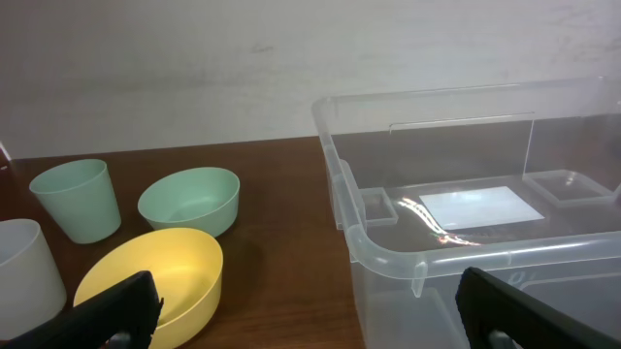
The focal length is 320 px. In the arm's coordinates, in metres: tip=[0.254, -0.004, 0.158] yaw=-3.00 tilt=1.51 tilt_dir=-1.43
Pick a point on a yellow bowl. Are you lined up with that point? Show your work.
Yellow bowl: pixel (178, 252)
Spot straight below the gripper: below the image
Gap right in the image ≈ -0.141 m
Gap up in the image ≈ 0.171 m
Image right, in the arm's axes = (cos(yaw), sin(yaw)) = (cos(-3.00), sin(-3.00)) = (-0.990, -0.141)
Image up, in the arm's axes = (-sin(yaw), cos(yaw)) = (0.141, -0.990)
Move = gap right × image right + gap up × image up = -0.141 × (-0.990, -0.141) + 0.171 × (0.141, -0.990) = (0.164, -0.149) m
Goal = tip + move = (0.254, -0.004) + (0.164, -0.149) = (0.418, -0.153) m
Distance to move = √(0.164² + (-0.149)²) = 0.222 m
Lined up (within 0.02 m)? 0.222 ≥ 0.02, so no
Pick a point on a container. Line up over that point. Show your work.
Container: pixel (475, 169)
Spot straight below the gripper: below the image
Gap right in the image ≈ 0.222 m
Gap up in the image ≈ 0.319 m
Image right, in the arm's axes = (cos(yaw), sin(yaw)) = (cos(-3.00), sin(-3.00)) = (-0.990, -0.141)
Image up, in the arm's axes = (-sin(yaw), cos(yaw)) = (0.141, -0.990)
Move = gap right × image right + gap up × image up = 0.222 × (-0.990, -0.141) + 0.319 × (0.141, -0.990) = (-0.175, -0.347) m
Goal = tip + move = (0.254, -0.004) + (-0.175, -0.347) = (0.079, -0.351) m
Distance to move = √((-0.175)² + (-0.347)²) = 0.389 m
Lined up to begin with (within 0.02 m)? 0.389 ≥ 0.02, so no
